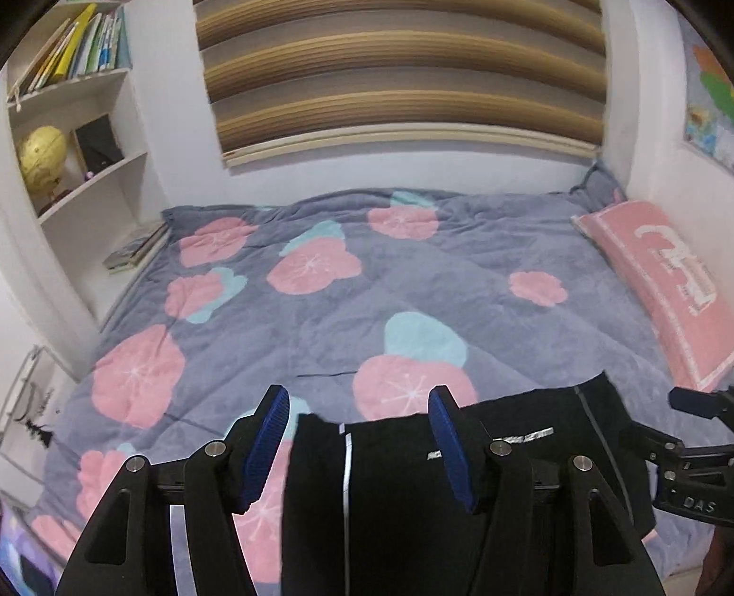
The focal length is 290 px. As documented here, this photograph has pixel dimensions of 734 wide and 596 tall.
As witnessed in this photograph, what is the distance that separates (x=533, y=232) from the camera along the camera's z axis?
2.561 feet

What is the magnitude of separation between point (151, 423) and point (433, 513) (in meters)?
0.531

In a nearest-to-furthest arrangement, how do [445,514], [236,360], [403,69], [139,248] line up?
[445,514], [236,360], [403,69], [139,248]

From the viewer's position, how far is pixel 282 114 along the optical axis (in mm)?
738

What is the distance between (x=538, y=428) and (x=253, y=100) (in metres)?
1.039

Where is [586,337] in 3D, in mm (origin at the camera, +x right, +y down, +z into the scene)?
(481, 79, 507)

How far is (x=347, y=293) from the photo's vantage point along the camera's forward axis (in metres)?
0.656

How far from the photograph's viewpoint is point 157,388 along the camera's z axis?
48.7 cm

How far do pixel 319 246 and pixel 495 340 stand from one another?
0.508m

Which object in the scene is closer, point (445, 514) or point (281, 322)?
point (445, 514)

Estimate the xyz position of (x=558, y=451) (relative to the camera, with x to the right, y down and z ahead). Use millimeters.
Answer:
(253, 198, 286)

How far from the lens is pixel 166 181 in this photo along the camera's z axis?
2.822 feet

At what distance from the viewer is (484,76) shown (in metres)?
0.645

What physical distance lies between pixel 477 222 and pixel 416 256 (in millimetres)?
256

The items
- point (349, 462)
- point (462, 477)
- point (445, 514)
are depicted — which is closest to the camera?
point (462, 477)

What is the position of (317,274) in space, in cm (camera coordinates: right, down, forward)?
(-11.9, -5.7, 70.6)

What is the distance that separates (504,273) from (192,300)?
80.7 cm

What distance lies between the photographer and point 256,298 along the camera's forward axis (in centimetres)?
66.3

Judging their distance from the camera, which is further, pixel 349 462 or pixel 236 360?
pixel 236 360

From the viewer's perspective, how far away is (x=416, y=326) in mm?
580

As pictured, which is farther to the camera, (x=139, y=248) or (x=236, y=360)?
(x=139, y=248)

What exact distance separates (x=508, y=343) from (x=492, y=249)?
1.012 feet

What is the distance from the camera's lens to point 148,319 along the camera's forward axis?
0.630 m
